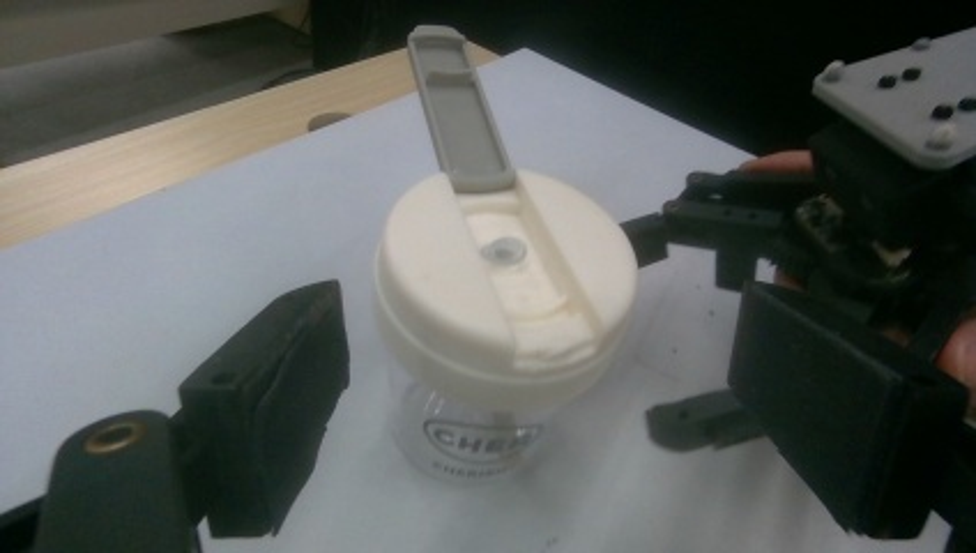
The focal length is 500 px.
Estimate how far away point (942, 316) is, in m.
0.154
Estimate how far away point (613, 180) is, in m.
0.394
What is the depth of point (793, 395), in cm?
8.0
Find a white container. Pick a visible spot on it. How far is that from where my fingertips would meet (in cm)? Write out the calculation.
Where the fingertips would meet: at (533, 305), depth ≈ 11.2 cm
White container: at (507, 266), depth ≈ 14.3 cm
Forward = object depth - fingertip depth = 14.3 - 11.2 = 3.1 cm
Right of the fingertips ≈ -0.4 cm
Down from the fingertips ≈ -0.9 cm
Straight-line distance = √(forward² + right² + down²) = √(3.1² + (-0.4)² + (-0.9)²) = 3.3 cm
